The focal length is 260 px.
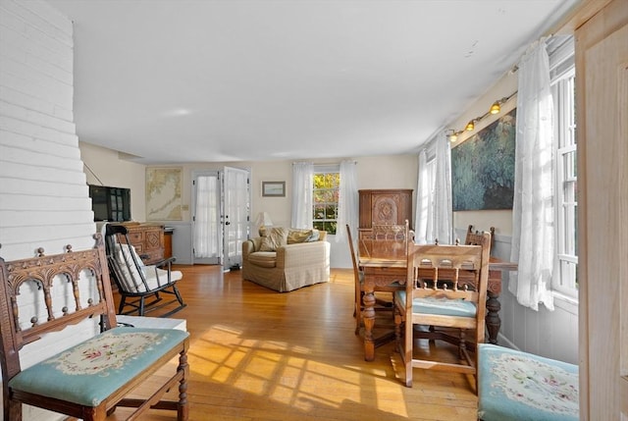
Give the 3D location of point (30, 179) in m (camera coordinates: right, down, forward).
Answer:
(-1.40, -0.16, 1.28)

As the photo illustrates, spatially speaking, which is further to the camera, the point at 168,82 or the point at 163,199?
the point at 163,199

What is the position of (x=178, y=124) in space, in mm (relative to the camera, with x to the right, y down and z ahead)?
(-1790, -1137, 3416)

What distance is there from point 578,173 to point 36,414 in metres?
2.32

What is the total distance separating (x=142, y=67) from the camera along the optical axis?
2.09 metres

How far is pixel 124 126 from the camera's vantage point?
348cm

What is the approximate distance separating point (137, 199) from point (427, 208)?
19.4 feet

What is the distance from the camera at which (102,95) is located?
260cm

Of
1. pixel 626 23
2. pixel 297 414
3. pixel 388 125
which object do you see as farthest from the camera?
pixel 388 125

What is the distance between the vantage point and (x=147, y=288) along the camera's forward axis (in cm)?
276

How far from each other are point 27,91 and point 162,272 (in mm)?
2472

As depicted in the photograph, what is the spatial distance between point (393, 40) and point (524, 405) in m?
2.02

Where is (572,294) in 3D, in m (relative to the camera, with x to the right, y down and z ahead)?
(1.59, 0.52, 1.60)

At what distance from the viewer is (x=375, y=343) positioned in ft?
7.13

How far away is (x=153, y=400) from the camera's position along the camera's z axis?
1182 millimetres

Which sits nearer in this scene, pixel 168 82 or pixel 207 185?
pixel 168 82

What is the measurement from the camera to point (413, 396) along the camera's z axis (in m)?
1.64

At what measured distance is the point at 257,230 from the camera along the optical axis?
19.1ft

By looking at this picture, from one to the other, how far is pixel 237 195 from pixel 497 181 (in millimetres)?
4596

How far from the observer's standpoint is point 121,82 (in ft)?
7.70

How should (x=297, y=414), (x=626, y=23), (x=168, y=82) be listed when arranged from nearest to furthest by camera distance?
(x=626, y=23) → (x=297, y=414) → (x=168, y=82)

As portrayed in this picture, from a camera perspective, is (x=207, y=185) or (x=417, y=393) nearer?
(x=417, y=393)

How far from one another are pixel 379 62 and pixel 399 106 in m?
0.96
